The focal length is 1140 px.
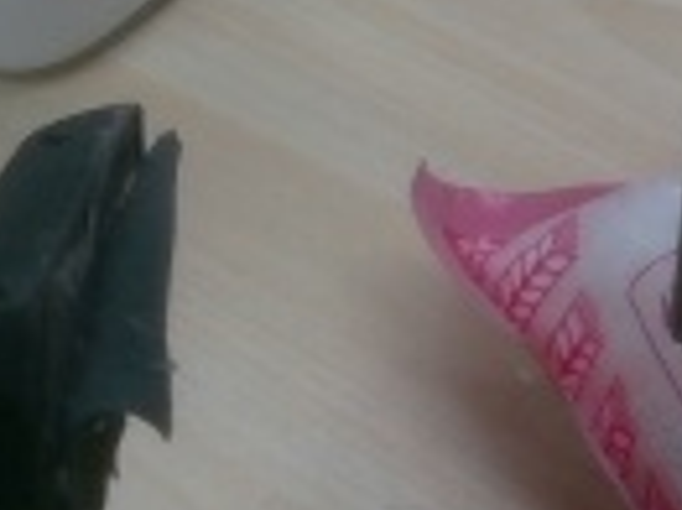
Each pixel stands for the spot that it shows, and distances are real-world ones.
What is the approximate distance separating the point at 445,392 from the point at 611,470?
0.040 meters

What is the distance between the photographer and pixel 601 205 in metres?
0.166

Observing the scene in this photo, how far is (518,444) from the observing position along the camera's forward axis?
180 mm

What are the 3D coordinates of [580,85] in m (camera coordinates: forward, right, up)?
(0.221, 0.047, 0.033)

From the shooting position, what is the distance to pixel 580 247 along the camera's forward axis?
0.531 ft

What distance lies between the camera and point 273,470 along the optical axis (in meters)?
0.181

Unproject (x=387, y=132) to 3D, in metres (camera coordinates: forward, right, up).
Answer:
(0.219, 0.009, 0.024)

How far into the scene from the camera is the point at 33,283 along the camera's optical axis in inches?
2.76

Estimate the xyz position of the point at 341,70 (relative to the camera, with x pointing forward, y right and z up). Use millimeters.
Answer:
(230, 0, 38)

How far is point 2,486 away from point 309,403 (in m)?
0.118

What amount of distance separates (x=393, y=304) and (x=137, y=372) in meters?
0.119

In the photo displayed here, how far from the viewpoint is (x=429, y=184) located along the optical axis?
0.182m

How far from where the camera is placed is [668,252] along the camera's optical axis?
152 mm

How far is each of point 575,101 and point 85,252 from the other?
0.157m

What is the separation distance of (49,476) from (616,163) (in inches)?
6.18

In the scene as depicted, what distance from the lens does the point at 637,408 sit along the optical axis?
0.147m

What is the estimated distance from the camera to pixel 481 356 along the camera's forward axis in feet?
0.621
